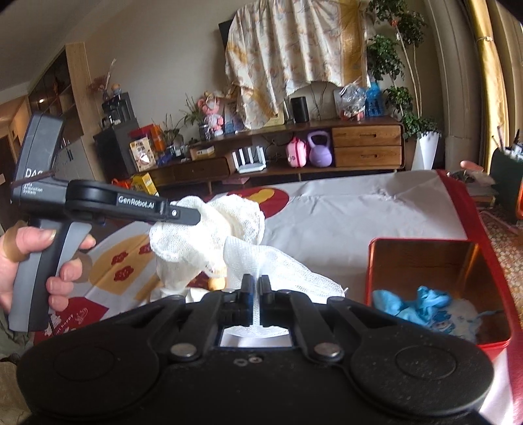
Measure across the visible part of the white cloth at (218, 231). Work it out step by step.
Actual size: about 11.5 cm
Endpoints: (156, 254), (263, 215)
Apparent size = sqrt((263 - 156)^2 + (254 - 215)^2) = 114 px
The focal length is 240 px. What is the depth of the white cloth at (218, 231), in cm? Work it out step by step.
Depth = focal length * actual size / apparent size = 240 * 11.5 / 114 = 24.2 cm
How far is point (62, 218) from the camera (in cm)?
14.5
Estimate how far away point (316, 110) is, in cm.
178.1
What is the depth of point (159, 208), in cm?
17.6
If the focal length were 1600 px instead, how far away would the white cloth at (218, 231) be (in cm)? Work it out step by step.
Depth = focal length * actual size / apparent size = 1600 * 11.5 / 114 = 161.4 cm
